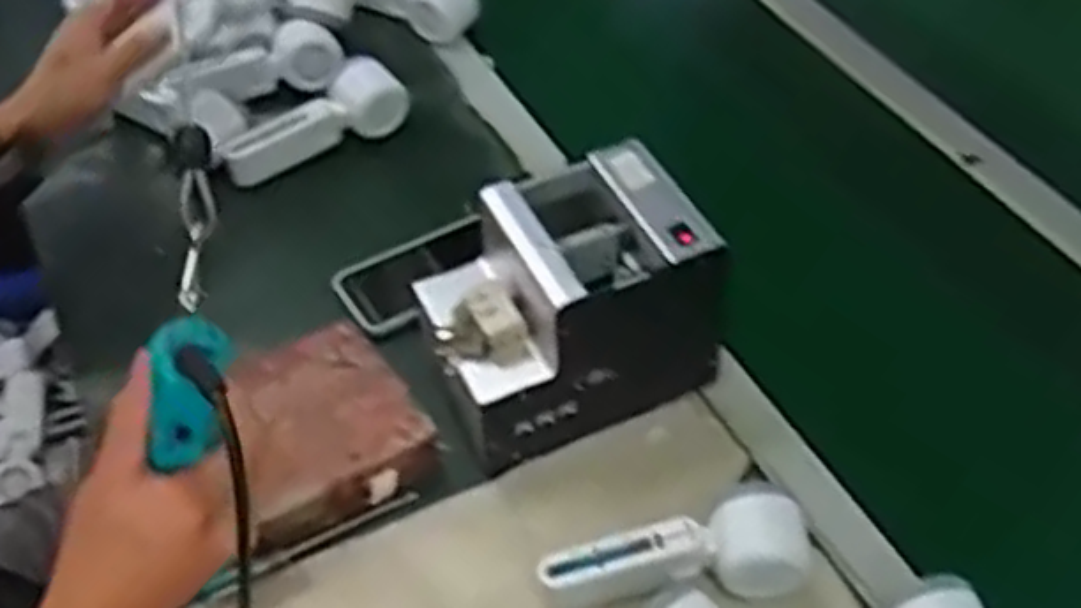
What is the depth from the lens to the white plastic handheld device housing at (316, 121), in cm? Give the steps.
Edge pixels: (235, 185), (396, 77)
Physical size parallel to the image plane ≈ 17.2 cm
Size in pixels = √((396 − 235)² + (185 − 77)²) = 194 px
Focal length ≈ 1160 px
Depth = focal length × physical size ÷ size in pixels = 1160 × 17.2 ÷ 194 = 102.8 cm
